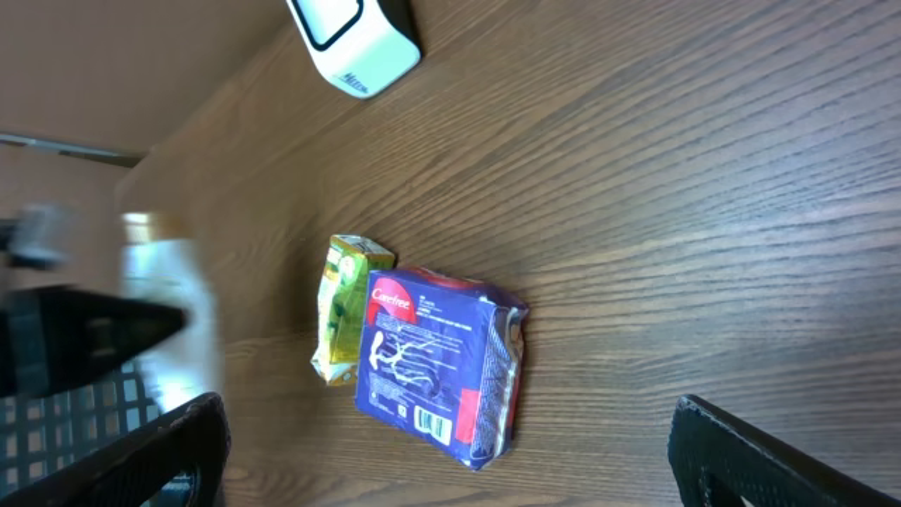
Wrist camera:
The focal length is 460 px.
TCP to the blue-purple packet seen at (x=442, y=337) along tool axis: 19 cm
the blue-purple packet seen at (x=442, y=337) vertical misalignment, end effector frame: 12 cm down
